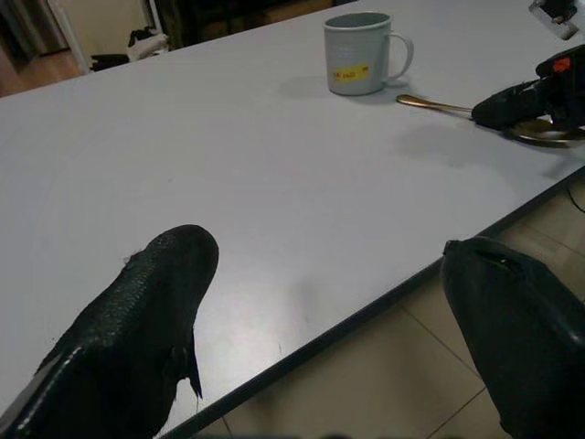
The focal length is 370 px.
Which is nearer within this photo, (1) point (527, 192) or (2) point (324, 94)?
(1) point (527, 192)

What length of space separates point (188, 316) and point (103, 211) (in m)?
0.30

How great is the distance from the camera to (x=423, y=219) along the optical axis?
0.28m

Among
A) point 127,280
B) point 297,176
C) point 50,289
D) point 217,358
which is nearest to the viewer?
point 127,280

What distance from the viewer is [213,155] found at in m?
0.39

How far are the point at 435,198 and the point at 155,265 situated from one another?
267 millimetres

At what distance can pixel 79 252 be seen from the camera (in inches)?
11.83

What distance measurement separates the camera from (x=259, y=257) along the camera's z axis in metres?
0.27

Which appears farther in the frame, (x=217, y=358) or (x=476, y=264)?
(x=217, y=358)

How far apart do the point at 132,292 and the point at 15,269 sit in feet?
0.99

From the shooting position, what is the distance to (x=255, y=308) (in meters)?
0.24

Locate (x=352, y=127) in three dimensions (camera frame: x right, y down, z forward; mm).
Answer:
(61, -99, 401)

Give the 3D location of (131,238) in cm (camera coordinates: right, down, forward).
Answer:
(-13.5, 1.5, 30.7)

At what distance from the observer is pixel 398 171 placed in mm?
332

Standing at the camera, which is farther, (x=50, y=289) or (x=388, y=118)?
(x=388, y=118)

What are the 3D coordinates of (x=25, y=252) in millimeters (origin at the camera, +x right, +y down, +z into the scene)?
(-225, 27, 309)

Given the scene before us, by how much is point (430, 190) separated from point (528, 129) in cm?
12.1

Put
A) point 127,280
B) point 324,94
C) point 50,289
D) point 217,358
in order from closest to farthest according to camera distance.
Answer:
point 127,280 < point 217,358 < point 50,289 < point 324,94

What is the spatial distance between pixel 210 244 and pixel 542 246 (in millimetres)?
1228

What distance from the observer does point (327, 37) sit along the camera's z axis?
42.9 cm

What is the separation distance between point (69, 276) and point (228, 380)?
0.16 meters

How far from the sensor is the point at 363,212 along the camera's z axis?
297mm

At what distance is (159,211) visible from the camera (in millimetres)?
329
